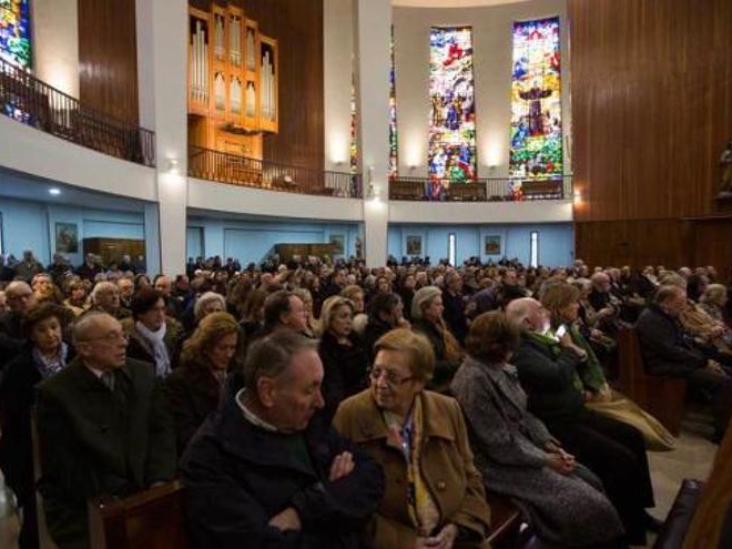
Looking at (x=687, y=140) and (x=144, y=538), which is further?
(x=687, y=140)

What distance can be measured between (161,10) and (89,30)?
2658 millimetres

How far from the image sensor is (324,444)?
5.46 ft

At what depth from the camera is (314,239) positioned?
19435 mm

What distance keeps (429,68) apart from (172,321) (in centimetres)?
2040

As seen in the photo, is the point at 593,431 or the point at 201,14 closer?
the point at 593,431

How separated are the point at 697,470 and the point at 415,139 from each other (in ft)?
63.3

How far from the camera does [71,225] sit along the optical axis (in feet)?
41.5

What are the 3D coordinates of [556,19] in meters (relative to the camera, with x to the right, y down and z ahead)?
(7.38, -9.96, 21.74)

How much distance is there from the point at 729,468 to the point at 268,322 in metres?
2.29

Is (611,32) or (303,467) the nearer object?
(303,467)

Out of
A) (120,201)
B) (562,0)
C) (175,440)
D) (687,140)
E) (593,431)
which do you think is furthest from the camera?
(562,0)

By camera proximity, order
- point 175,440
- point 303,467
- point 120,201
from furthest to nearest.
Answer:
point 120,201 > point 175,440 > point 303,467

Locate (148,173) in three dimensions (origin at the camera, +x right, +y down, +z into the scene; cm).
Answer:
(-440, -203, 1068)

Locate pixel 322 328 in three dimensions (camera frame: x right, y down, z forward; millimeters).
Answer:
(-290, 354, 3532)

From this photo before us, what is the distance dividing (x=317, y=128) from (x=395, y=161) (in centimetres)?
401

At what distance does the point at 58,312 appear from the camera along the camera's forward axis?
279 centimetres

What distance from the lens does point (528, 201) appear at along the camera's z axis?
19.4 metres

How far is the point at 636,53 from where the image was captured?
50.9 ft

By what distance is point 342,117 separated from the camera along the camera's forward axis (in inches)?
783

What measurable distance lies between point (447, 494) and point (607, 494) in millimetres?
1354

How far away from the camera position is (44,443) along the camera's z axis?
1904 mm

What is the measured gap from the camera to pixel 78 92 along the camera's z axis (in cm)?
1206
